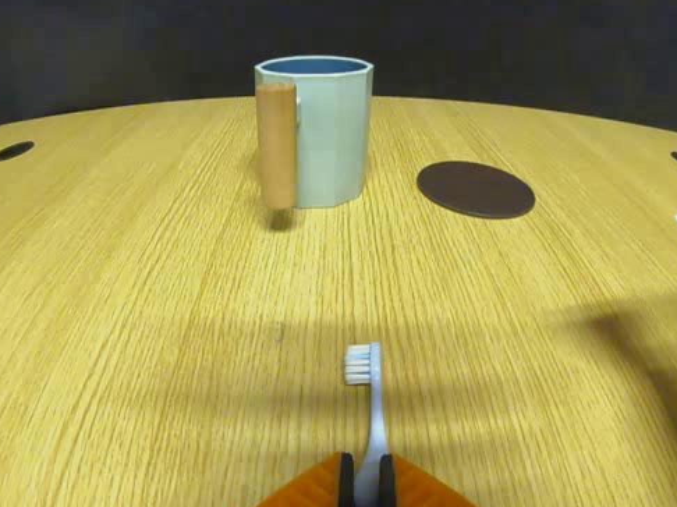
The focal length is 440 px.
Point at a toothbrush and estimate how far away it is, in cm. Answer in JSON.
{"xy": [376, 445], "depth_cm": 15.7}
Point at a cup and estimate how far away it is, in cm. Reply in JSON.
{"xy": [321, 130], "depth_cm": 27.6}
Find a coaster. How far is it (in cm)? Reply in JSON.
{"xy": [475, 188], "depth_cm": 34.5}
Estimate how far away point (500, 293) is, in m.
0.25
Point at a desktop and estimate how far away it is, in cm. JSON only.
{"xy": [50, 318], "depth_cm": 21.6}
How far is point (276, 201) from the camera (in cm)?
27.5
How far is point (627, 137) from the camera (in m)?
0.50
